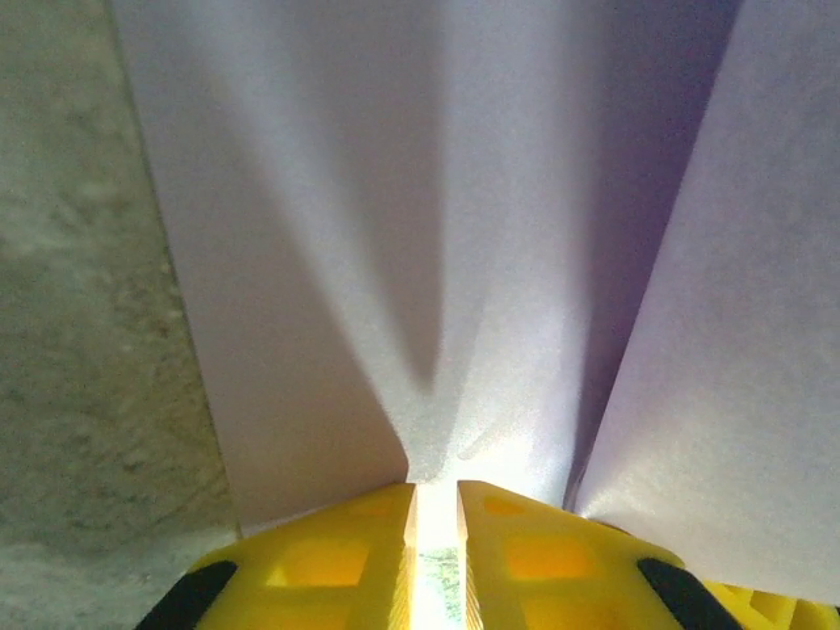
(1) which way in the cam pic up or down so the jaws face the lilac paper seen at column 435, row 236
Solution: Up
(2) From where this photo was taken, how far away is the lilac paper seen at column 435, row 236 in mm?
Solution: About 60 mm
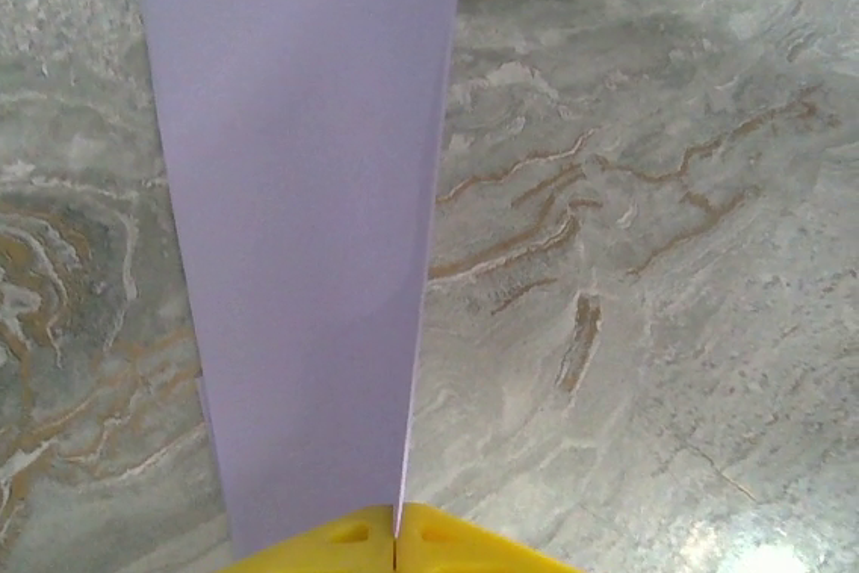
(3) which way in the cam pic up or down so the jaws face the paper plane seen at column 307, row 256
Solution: Up
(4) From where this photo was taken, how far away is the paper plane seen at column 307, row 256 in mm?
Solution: About 131 mm
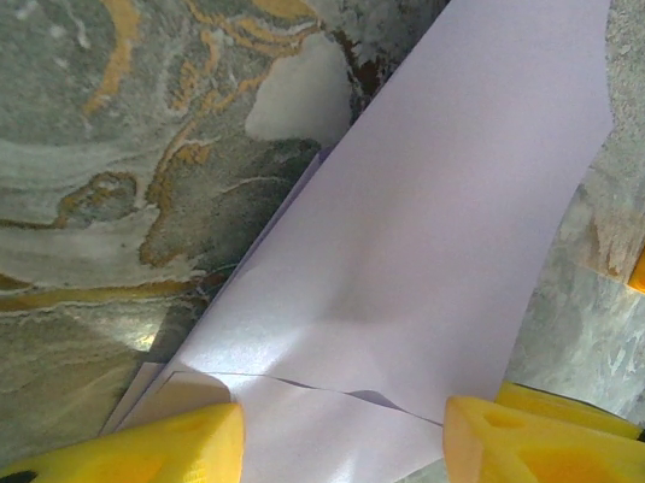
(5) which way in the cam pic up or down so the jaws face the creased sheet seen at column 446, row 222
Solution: Up
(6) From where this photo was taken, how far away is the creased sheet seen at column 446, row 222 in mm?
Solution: About 101 mm
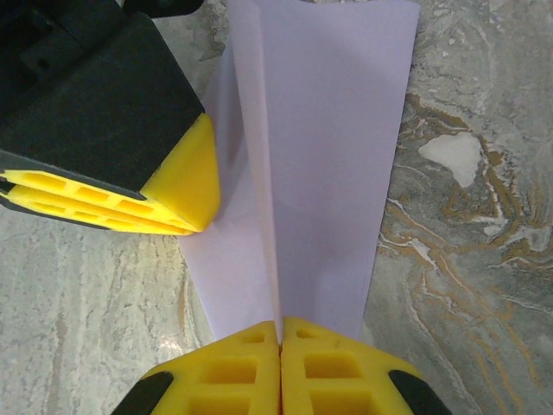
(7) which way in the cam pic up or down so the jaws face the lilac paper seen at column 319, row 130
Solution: Up
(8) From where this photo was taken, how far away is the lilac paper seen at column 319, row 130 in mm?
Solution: About 138 mm
